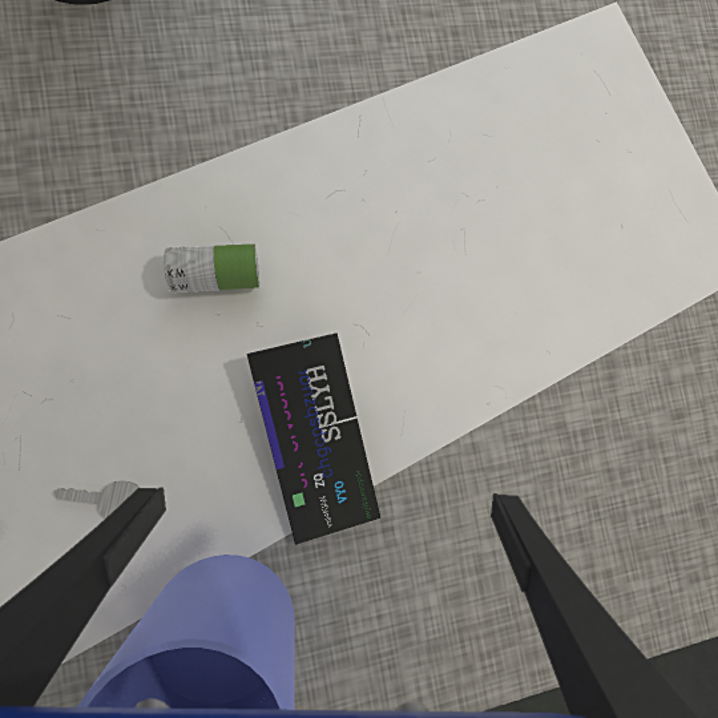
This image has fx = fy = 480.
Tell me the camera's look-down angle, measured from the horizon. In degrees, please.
80 degrees
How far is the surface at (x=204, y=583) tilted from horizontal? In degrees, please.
90 degrees
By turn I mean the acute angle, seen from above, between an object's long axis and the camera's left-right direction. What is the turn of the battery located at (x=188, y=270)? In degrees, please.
6 degrees
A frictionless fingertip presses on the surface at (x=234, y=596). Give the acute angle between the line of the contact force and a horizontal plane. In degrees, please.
0 degrees
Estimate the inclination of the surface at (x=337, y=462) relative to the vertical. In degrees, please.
81 degrees
